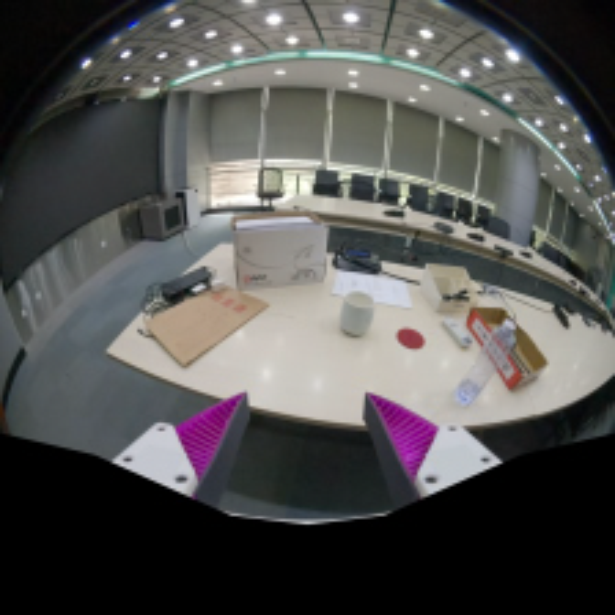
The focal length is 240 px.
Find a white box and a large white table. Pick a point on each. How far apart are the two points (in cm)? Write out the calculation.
White box: pixel (278, 253), depth: about 78.1 cm
Large white table: pixel (289, 363), depth: about 57.0 cm
Offset in the image plane: about 31.8 cm
Depth offset = 78.1 - 57.0 = 21.1 cm
Distance = sqrt(offset in the image plane^2 + depth offset^2) = sqrt(31.8^2 + 21.1^2) = 38.2 cm
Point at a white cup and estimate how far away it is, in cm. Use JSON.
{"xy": [355, 314], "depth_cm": 61.9}
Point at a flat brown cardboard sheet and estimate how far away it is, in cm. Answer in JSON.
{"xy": [201, 322], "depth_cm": 65.9}
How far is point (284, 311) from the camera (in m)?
0.740
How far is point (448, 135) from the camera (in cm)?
393.0
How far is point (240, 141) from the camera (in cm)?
420.0
